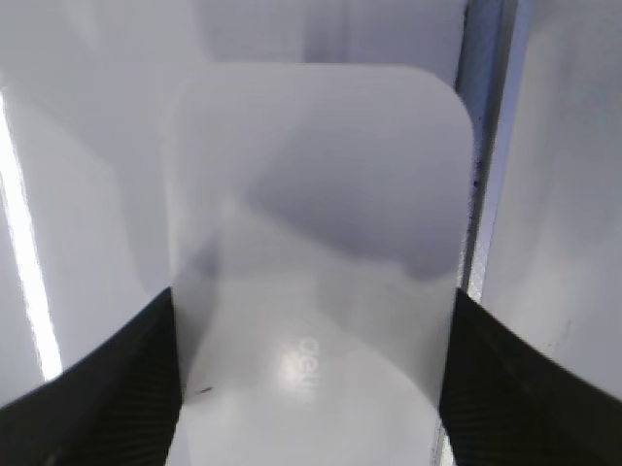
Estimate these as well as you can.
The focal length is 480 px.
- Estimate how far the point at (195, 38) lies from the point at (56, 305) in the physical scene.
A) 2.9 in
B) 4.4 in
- B
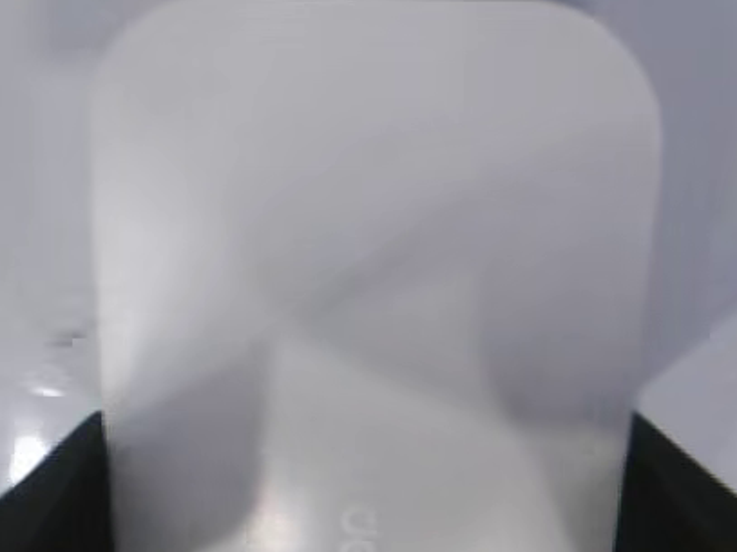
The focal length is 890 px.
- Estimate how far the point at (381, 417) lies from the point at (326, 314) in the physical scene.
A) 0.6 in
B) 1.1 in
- A
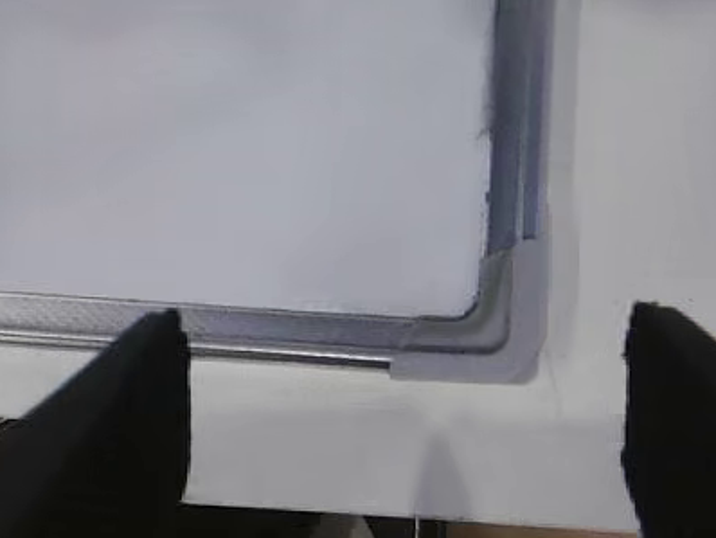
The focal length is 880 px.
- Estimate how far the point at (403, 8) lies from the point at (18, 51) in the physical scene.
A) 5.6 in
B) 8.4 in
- A
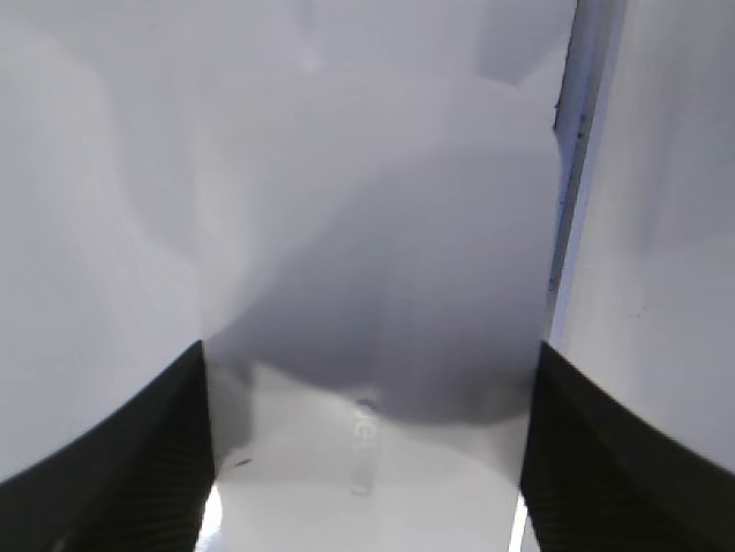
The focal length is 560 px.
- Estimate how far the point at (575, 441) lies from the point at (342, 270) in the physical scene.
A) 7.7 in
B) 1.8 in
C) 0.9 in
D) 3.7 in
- B
